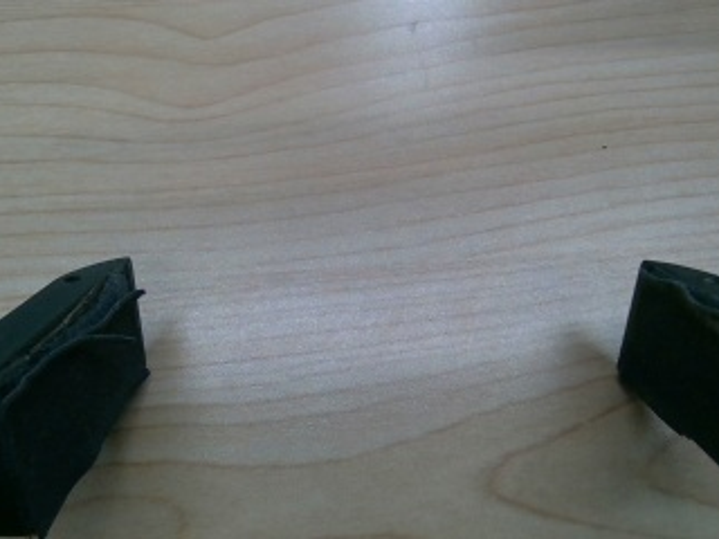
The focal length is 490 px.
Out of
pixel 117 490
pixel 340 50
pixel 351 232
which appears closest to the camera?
pixel 117 490

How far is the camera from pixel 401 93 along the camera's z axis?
0.12 metres

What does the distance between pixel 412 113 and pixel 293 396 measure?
0.239 feet

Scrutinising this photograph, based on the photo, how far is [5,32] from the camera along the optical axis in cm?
12.6

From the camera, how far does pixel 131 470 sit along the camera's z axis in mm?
82

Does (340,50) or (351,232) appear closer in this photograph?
(351,232)

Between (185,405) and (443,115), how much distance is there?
87 millimetres

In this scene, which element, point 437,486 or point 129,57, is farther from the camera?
point 129,57

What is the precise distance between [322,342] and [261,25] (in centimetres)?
9.1

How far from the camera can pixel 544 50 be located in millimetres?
131

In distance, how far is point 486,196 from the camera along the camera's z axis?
0.361ft

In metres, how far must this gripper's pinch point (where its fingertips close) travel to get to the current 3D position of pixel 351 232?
0.02

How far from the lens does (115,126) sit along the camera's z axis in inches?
4.50

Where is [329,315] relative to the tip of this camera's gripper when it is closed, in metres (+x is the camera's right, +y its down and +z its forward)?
(-0.009, 0.002, -0.018)

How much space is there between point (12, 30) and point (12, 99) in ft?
0.09

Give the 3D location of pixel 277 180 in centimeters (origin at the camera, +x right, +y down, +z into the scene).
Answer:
(-1.9, -2.0, 11.0)

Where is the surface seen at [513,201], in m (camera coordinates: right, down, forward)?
(0.034, -0.015, 0.110)

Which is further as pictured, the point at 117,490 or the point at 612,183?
the point at 612,183

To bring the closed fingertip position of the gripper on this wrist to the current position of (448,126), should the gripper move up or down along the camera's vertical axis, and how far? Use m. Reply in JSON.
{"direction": "up", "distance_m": 0.042}

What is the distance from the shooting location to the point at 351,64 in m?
0.13

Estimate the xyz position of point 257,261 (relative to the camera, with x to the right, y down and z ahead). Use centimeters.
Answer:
(-2.1, -0.2, 10.1)

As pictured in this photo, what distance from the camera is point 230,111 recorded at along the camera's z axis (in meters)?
0.12

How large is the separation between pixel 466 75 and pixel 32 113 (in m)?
0.11

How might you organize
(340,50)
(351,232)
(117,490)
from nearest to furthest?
(117,490) → (351,232) → (340,50)

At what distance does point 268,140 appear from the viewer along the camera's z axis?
0.12 metres

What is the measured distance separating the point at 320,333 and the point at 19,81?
0.338 ft

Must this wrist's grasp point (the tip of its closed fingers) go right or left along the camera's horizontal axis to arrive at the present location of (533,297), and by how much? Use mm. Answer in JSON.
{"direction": "right", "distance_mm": 32}
